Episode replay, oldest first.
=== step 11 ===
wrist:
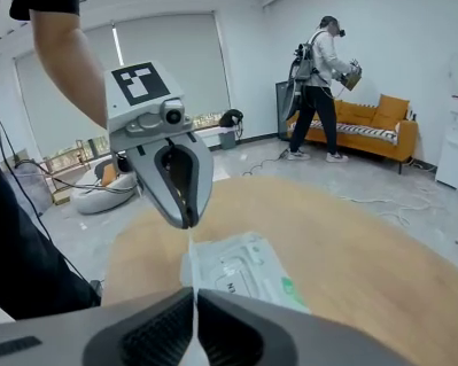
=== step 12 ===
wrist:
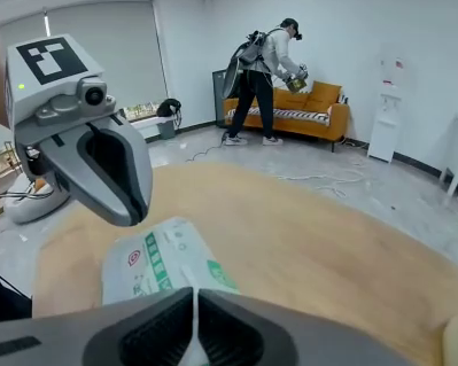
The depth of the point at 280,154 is 1.92 meters.
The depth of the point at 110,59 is 2.04 meters.
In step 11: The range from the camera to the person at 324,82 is 1.62 meters.
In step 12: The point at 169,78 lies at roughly 2.77 meters from the camera.
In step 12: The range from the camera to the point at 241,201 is 0.31 meters.
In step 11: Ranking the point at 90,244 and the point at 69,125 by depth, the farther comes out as the point at 69,125.
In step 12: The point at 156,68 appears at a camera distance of 2.64 meters.
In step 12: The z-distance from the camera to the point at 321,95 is 2.21 meters.
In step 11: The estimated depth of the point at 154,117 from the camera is 0.18 meters.
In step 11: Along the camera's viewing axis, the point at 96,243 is 1.03 meters out.
